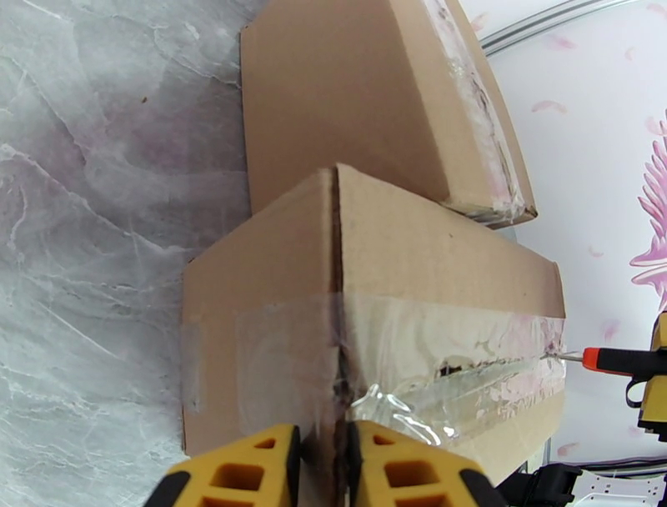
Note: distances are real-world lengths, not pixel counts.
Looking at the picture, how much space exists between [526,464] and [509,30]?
2.848ft

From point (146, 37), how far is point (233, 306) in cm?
24.9

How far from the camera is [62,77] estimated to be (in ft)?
0.56

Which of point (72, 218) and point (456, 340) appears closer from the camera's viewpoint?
point (456, 340)

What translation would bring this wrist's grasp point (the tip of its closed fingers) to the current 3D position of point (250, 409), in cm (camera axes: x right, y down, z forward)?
(-3.0, 0.7, 3.0)

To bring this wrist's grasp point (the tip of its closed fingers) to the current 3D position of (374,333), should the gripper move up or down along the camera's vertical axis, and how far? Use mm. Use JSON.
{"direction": "up", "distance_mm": 29}

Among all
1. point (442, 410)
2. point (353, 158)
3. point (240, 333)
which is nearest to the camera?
point (442, 410)

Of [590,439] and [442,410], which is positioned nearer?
[442,410]

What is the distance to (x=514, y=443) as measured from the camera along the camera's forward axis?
143 mm

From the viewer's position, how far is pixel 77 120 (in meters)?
0.18

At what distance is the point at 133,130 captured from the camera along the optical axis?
210 mm

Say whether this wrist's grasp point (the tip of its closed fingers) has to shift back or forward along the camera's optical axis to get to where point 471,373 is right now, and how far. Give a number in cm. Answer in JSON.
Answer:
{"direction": "forward", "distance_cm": 3.0}

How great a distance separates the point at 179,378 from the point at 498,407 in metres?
0.19

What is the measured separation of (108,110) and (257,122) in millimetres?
116

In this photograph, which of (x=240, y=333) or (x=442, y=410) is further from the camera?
(x=240, y=333)

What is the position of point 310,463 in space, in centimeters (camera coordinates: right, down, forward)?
(-0.4, 5.7, 8.7)

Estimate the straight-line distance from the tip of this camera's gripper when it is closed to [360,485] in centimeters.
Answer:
2.7

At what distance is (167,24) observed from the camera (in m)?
0.23

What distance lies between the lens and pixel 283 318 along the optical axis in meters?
0.11

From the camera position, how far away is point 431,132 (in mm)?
133

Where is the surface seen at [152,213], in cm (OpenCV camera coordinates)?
(-11.6, -3.2, 21.4)

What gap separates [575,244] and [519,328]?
580 mm

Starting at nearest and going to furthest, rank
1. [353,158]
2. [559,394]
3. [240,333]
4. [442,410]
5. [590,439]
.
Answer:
[442,410], [240,333], [353,158], [559,394], [590,439]

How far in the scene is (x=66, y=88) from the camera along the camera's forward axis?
0.572 feet

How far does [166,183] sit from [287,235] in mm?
155

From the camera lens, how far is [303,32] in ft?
0.64

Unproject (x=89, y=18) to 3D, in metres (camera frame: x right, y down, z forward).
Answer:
(-0.201, -0.207, 0.182)
